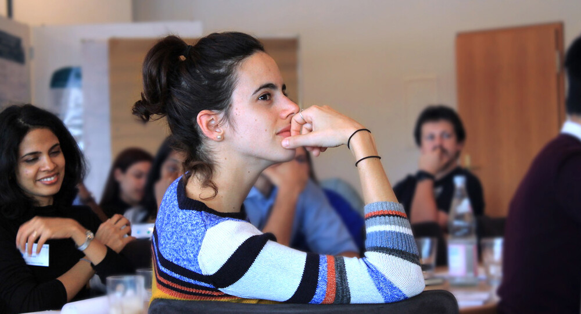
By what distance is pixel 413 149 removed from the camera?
5.67m

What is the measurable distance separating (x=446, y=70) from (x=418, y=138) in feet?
6.25

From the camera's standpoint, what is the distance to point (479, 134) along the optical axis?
17.4ft

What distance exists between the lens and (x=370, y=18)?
577 centimetres

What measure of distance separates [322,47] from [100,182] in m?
2.61

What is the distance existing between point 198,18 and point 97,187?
2351 mm

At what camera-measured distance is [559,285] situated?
194 cm

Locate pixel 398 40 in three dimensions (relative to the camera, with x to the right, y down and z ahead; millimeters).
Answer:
(1016, -1092, 5719)

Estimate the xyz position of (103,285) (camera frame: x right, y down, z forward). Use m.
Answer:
(-0.54, 0.37, 1.75)

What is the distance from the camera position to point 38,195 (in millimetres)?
1717

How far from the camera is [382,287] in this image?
108 centimetres

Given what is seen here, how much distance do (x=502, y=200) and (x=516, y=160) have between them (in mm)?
374

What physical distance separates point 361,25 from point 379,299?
498cm

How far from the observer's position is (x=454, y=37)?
18.3ft

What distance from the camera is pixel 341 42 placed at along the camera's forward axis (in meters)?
5.82

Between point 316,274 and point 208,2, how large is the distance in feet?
17.1

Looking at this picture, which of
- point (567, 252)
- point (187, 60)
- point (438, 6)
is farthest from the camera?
point (438, 6)

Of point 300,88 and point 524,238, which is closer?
point 524,238

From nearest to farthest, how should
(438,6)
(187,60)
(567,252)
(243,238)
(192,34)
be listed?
(243,238) → (187,60) → (567,252) → (192,34) → (438,6)

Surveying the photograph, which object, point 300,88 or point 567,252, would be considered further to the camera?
point 300,88

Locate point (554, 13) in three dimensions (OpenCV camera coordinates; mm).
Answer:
(2280, -1236, 5238)

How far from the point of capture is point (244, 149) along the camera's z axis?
4.28 ft
